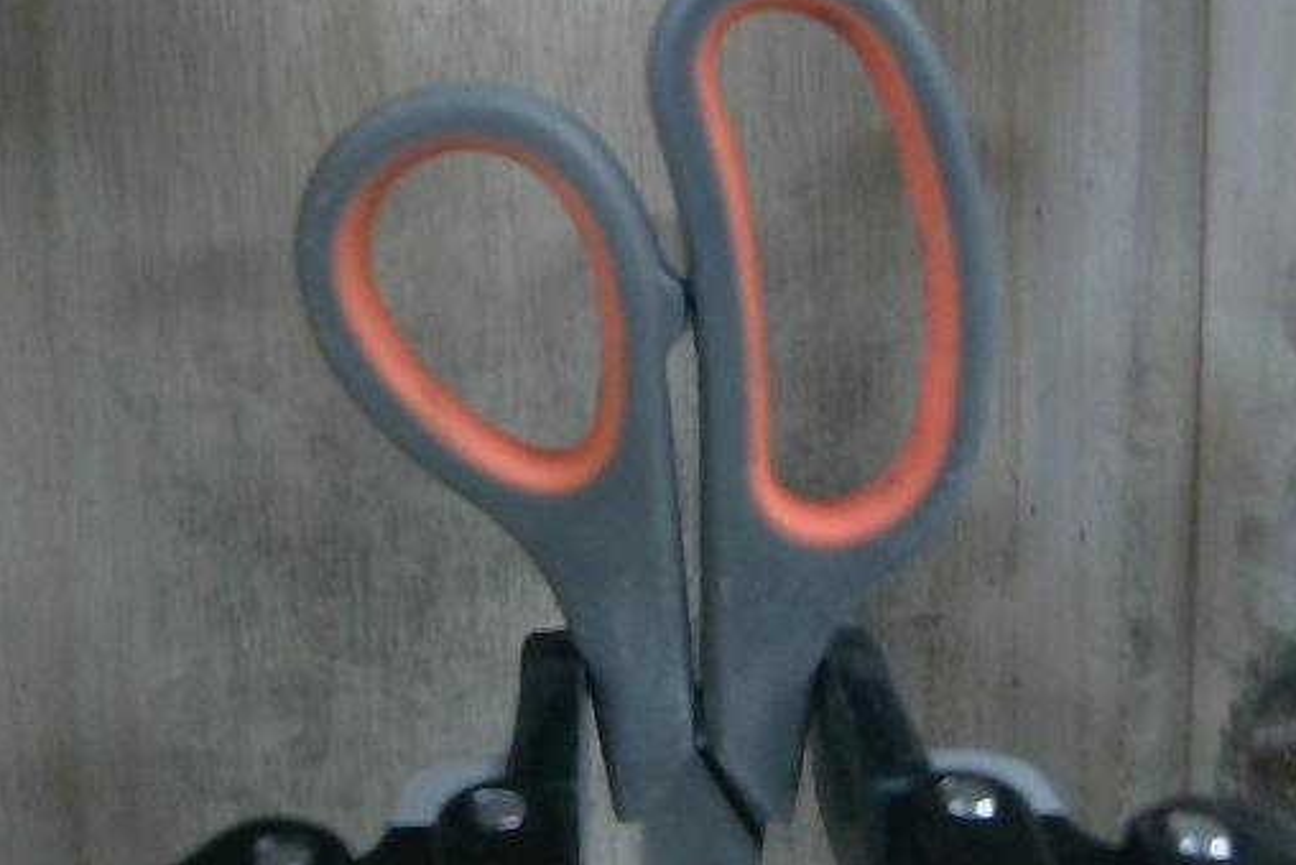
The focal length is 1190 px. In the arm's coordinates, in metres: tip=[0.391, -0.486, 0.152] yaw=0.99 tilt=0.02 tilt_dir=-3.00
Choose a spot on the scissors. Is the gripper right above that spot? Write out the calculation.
Scissors: at (702, 733)
Going straight down, the gripper lands at: (698, 705)
Gap right in the picture: about -0.001 m
Gap up in the picture: about 0.005 m (measured parallel to the ground, though from here the point appears below the landing spot)
Picture right, in the arm's axes = (cos(yaw), sin(yaw)) = (cos(0.99), sin(0.99)) = (0.549, 0.836)
Picture up, in the arm's axes = (-sin(yaw), cos(yaw)) = (-0.836, 0.549)
Move = gap right * picture right + gap up * picture up = -0.001 * (0.549, 0.836) + 0.005 * (-0.836, 0.549) = (-0.005, 0.002) m
New position = tip + move = (0.391, -0.486) + (-0.005, 0.002) = (0.386, -0.484) m
Length of the move = sqrt((-0.005)^2 + 0.002^2) = 0.005 m
Lined up (within 0.02 m)? 0.005 < 0.02, so yes
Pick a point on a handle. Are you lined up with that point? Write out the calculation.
Handle: at (766, 626)
Going straight down, the gripper lands at: (698, 705)
Gap right in the picture: about 0.006 m
Gap up in the picture: about 0.020 m
Picture right, in the arm's axes = (cos(yaw), sin(yaw)) = (cos(0.99), sin(0.99)) = (0.549, 0.836)
Picture up, in the arm's axes = (-sin(yaw), cos(yaw)) = (-0.836, 0.549)
Move = gap right * picture right + gap up * picture up = 0.006 * (0.549, 0.836) + 0.020 * (-0.836, 0.549) = (-0.013, 0.016) m
New position = tip + move = (0.391, -0.486) + (-0.013, 0.016) = (0.378, -0.470) m
Length of the move = sqrt((-0.013)^2 + 0.016^2) = 0.021 m
Lined up (within 0.02 m)? 0.021 >= 0.02, so no
